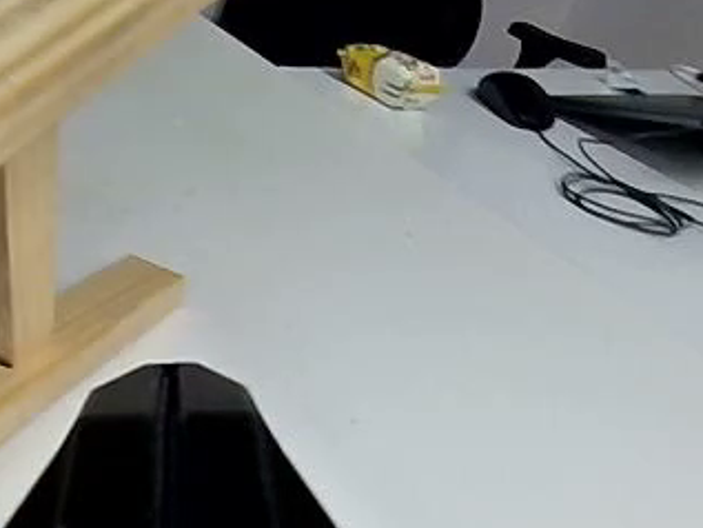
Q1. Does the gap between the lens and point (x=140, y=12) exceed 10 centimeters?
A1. Yes

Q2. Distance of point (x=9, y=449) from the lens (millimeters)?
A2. 240 millimeters from the camera.

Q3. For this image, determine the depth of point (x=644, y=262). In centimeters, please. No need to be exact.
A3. Somewhere near 59 centimeters.

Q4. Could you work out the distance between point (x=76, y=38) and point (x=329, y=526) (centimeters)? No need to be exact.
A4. Around 16 centimeters.

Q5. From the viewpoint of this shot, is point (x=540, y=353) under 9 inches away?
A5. No

